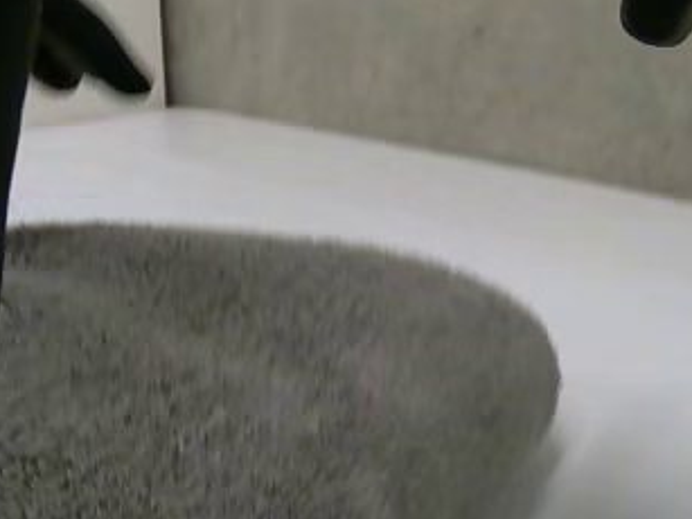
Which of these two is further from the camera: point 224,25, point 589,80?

Looks like point 224,25.

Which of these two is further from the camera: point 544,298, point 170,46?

Looks like point 170,46.

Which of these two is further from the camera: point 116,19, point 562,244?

Looks like point 116,19.

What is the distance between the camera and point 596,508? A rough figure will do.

Roughly 0.27 m from the viewpoint.

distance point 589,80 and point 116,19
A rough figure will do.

It comes to 0.48 m.

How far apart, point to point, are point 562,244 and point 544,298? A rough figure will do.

0.08 m or so.

